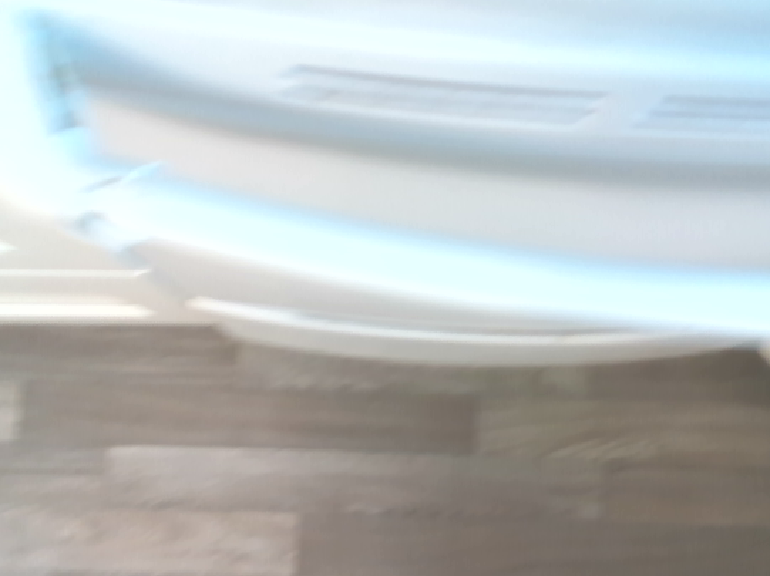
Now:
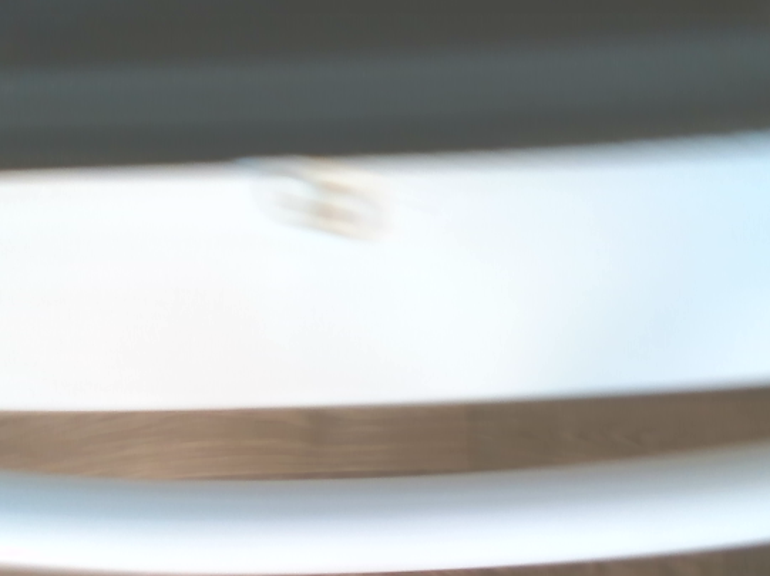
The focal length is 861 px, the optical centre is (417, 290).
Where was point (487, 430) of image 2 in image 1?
out of view
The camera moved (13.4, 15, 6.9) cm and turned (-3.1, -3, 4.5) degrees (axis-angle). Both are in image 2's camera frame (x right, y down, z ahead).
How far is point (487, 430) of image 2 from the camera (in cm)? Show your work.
Same point in image 1: out of view, so can't triangulate
Depth ≈ 96.6 cm
